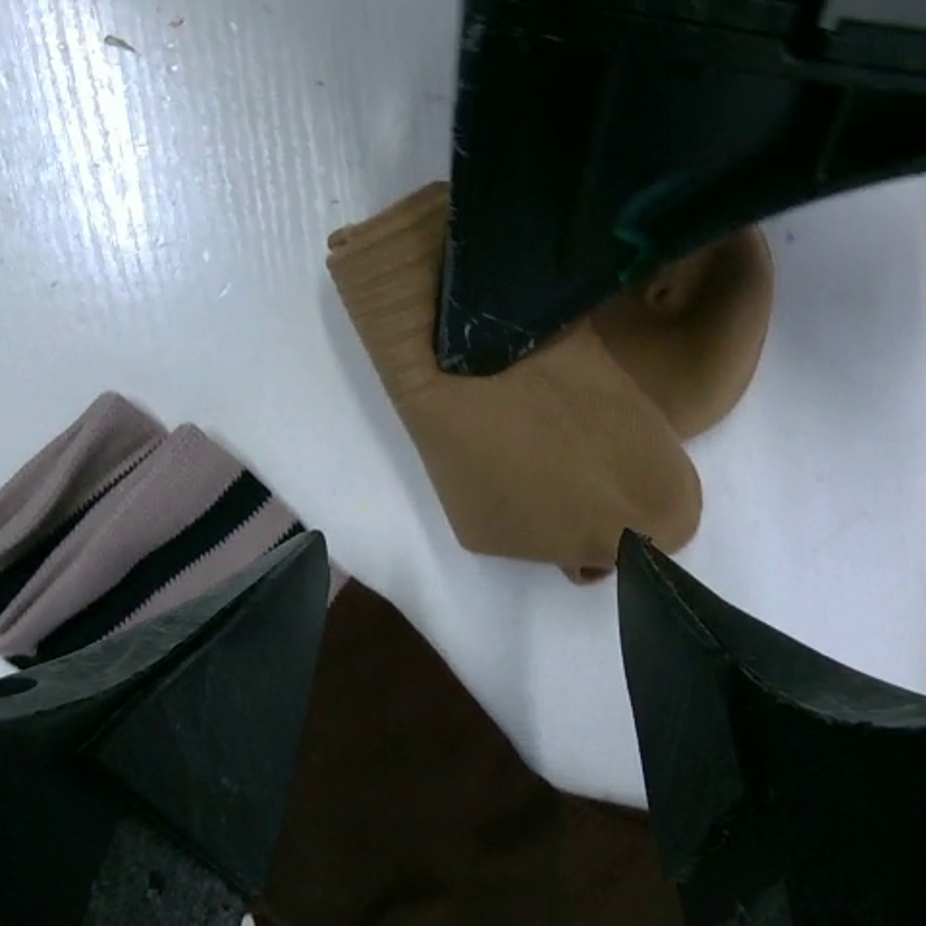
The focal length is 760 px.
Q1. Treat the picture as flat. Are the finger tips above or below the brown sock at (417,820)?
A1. above

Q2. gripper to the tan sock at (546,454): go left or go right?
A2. right

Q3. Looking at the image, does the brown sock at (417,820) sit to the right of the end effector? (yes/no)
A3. no

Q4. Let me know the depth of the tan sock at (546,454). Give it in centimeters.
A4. ~17.1 cm

